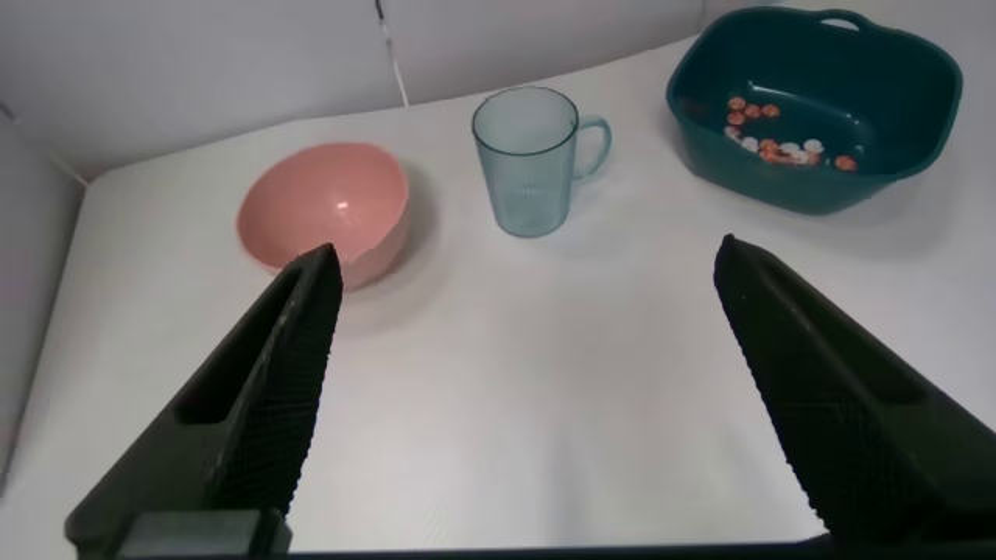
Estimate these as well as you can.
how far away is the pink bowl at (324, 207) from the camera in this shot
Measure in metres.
approximately 0.491 m
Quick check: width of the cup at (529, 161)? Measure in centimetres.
approximately 8.0 cm
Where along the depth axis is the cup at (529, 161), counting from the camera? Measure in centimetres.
approximately 37.8 cm
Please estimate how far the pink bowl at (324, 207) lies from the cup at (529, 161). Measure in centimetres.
approximately 22.3 cm
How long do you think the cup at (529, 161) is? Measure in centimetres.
approximately 12.3 cm
